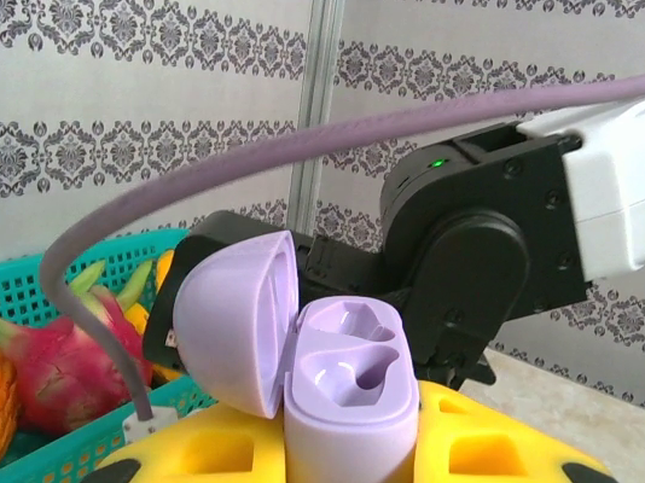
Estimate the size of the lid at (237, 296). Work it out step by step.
True span: about 2.8 cm
Endpoints: (218, 399), (249, 239)
Span in the image = sqrt((249 - 218)^2 + (399 - 239)^2) = 163 px
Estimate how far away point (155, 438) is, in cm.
7.1
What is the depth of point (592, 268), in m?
0.163
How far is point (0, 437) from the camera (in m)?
0.335
